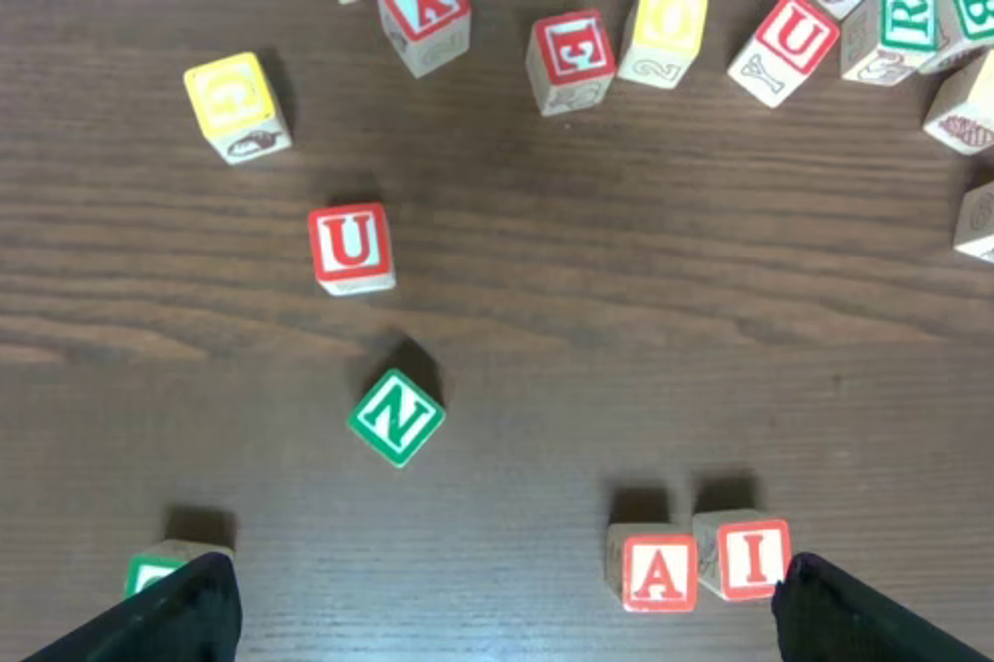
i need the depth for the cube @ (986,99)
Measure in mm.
290 millimetres
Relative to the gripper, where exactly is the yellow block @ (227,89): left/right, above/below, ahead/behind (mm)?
left: 111 millimetres, up: 56 millimetres, forward: 212 millimetres
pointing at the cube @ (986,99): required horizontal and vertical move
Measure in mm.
right: 217 millimetres, up: 51 millimetres
